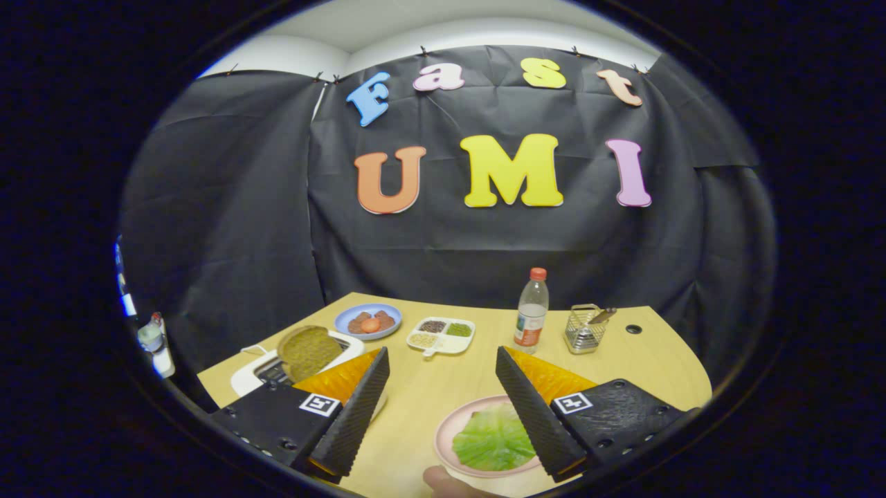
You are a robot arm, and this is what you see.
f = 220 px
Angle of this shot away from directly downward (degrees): 78°
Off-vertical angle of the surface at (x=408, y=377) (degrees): 90°
